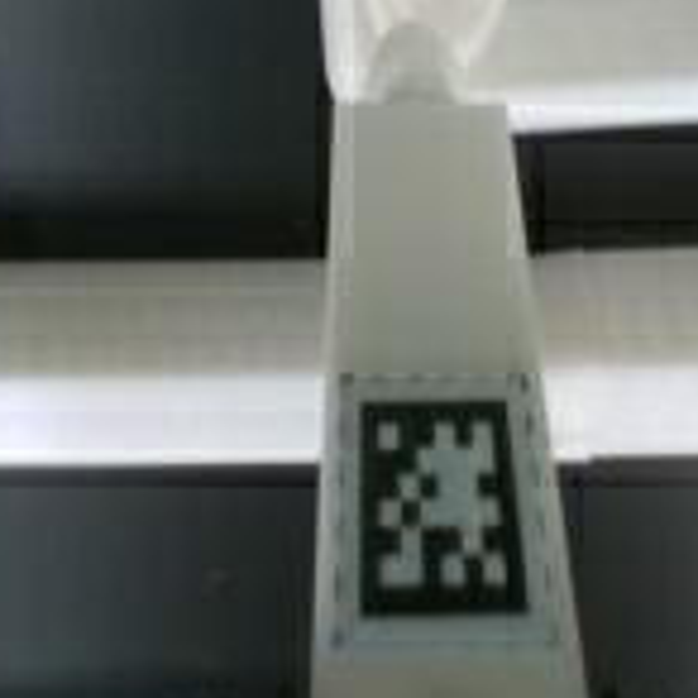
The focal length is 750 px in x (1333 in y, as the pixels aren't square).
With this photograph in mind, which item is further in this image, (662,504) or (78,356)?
(662,504)

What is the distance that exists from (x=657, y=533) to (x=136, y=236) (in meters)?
0.191

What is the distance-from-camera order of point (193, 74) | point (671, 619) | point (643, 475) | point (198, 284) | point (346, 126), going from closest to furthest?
point (346, 126)
point (193, 74)
point (198, 284)
point (643, 475)
point (671, 619)

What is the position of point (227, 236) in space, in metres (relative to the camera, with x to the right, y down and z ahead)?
(-0.037, -0.019, 0.233)

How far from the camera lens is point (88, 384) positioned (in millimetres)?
220

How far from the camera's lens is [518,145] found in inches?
8.44

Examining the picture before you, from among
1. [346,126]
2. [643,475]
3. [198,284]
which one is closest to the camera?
[346,126]

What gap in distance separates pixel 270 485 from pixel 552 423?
107mm

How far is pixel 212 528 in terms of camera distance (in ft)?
0.935

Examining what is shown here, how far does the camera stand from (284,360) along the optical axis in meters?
0.219

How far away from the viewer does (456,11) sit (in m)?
0.172

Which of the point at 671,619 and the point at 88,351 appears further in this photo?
the point at 671,619

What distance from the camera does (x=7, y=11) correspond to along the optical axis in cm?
20.9

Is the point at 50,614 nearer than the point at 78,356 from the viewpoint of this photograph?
No

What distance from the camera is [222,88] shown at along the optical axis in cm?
21.4

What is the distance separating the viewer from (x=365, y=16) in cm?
17.1

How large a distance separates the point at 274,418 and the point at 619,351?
0.325 ft

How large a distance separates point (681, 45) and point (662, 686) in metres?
0.184

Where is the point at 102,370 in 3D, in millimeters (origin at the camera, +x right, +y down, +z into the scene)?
(-70, 4, 221)

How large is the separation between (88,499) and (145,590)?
0.106 ft

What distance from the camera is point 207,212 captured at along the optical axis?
0.756 ft

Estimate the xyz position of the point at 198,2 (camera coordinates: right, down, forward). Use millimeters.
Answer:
(-40, -52, 205)

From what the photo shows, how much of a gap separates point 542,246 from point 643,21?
0.053m
